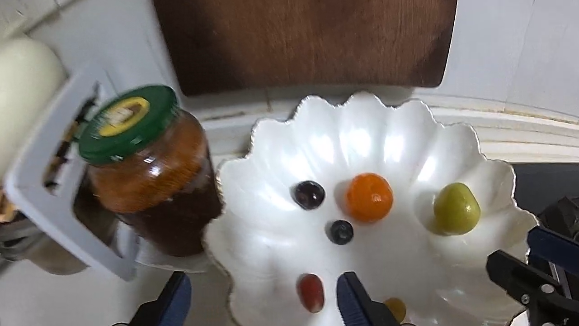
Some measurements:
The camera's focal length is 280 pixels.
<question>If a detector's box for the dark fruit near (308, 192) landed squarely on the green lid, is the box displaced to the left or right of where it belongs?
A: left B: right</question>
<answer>A</answer>
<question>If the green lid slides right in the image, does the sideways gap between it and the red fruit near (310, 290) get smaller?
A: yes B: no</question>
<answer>A</answer>
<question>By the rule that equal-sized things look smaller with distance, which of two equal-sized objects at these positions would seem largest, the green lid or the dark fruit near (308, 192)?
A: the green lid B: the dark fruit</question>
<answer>A</answer>
